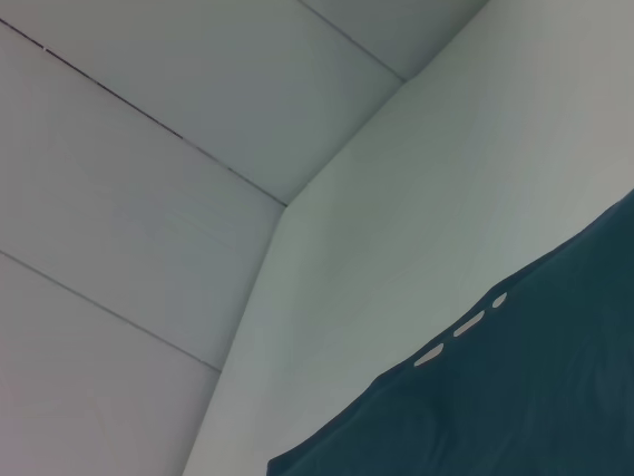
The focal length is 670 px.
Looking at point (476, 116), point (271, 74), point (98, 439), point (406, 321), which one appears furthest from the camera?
point (271, 74)

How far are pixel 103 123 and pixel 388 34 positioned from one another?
19.73 inches

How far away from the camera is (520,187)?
21.97 inches

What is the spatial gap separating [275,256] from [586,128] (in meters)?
0.71

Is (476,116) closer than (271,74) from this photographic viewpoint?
Yes

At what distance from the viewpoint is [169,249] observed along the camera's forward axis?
1121 millimetres

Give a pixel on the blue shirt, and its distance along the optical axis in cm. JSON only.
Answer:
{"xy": [530, 416], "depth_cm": 39.7}

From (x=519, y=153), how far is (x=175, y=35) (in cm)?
66.5

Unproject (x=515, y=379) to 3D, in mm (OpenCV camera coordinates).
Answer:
(125, 89, 428)

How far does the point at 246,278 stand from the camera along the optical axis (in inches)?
46.78

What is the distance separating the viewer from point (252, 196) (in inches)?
50.38

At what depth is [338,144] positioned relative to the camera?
1.18 metres

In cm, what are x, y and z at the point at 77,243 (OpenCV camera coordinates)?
(-36.4, 0.8, 103.1)

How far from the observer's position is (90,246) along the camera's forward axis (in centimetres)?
104.0

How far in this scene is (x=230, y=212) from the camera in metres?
1.23

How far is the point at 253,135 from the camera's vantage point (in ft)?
3.91

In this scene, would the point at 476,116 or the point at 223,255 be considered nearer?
the point at 476,116

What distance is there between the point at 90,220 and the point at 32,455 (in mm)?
367
